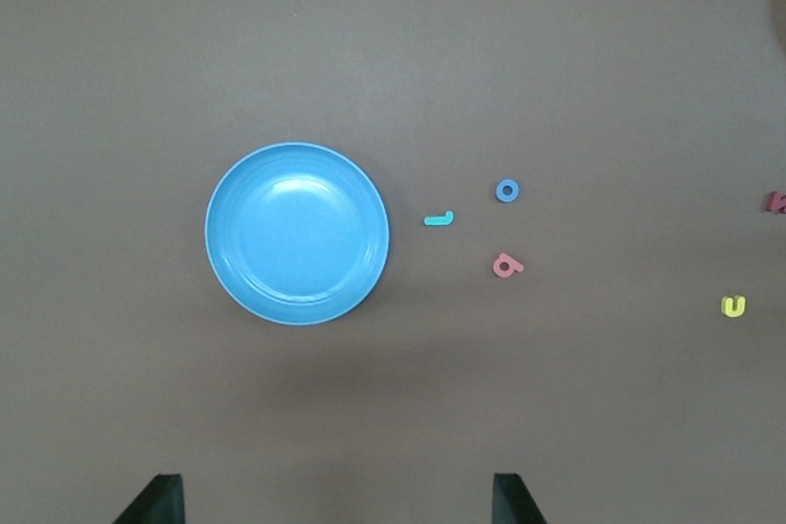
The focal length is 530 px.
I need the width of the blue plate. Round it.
0.20 meters
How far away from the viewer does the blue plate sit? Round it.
0.58 meters
